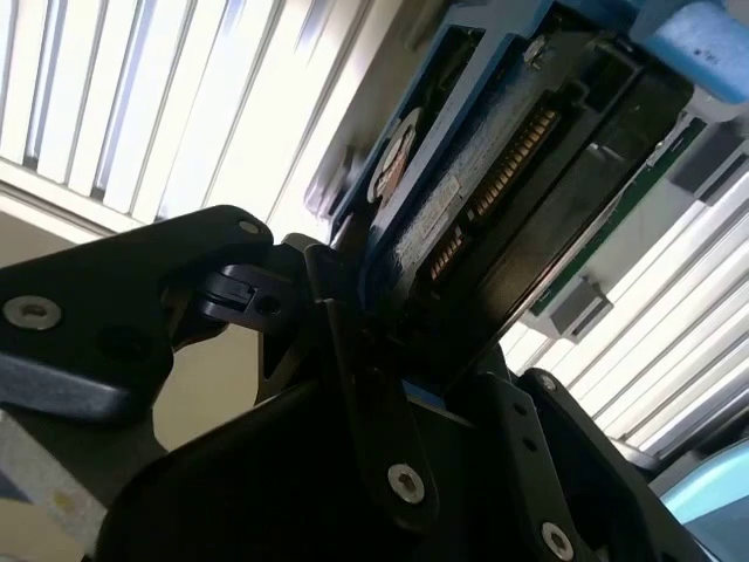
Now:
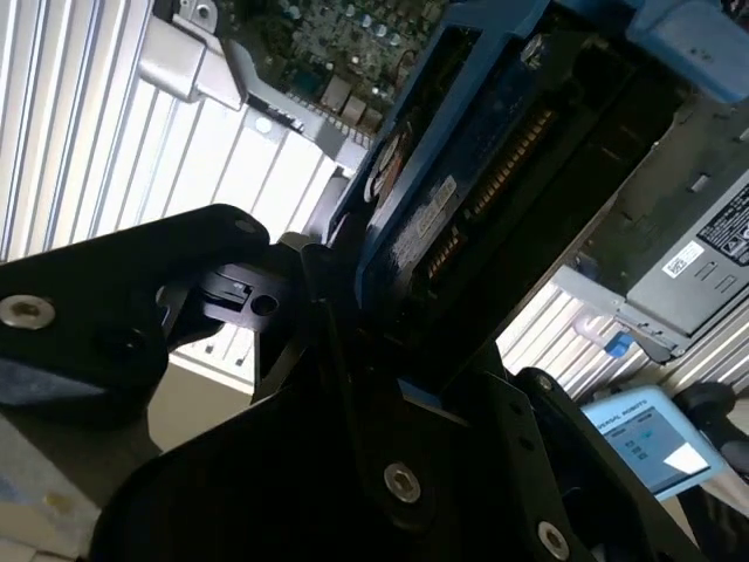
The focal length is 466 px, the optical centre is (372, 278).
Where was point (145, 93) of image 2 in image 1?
out of view
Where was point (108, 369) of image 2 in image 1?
on the gripper
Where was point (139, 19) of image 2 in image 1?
out of view
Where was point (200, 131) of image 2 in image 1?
out of view
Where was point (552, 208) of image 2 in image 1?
moved
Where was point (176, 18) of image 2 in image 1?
out of view
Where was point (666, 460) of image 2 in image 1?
out of view
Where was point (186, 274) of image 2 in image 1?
on the gripper
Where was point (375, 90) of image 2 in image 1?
out of view
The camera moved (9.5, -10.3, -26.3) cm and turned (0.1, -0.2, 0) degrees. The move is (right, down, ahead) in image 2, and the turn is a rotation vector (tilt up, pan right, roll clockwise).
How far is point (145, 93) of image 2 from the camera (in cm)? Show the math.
In image 1: out of view, so can't triangulate
Depth ≈ 42.0 cm
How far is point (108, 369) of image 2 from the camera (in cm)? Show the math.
In image 1: it moves with the camera, so can't triangulate
Depth ≈ 6.5 cm
